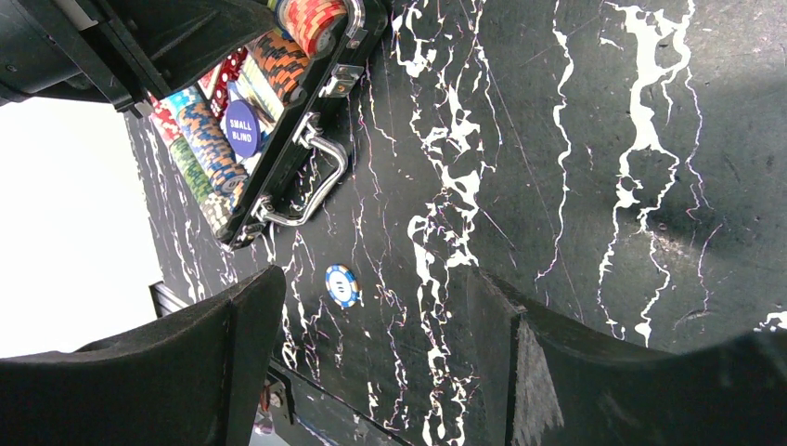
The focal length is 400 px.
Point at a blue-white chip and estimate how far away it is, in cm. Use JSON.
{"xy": [340, 279], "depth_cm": 35.8}
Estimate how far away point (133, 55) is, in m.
0.201
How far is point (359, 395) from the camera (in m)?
0.392
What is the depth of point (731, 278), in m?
0.176
